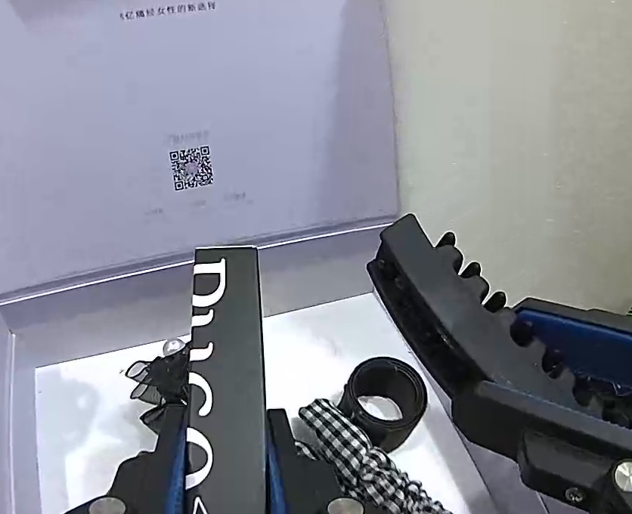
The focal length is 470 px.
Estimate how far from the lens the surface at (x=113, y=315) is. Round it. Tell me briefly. Along the camera's viewing axis, the surface at (x=113, y=315) is 0.22 m out.
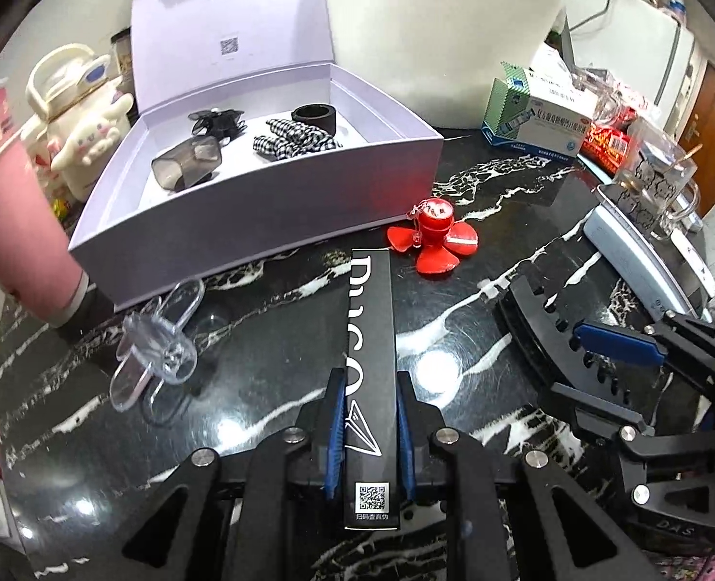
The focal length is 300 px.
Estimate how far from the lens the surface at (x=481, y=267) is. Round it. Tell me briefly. Along the camera's viewing axis, the surface at (x=481, y=267) is 0.17 m out.
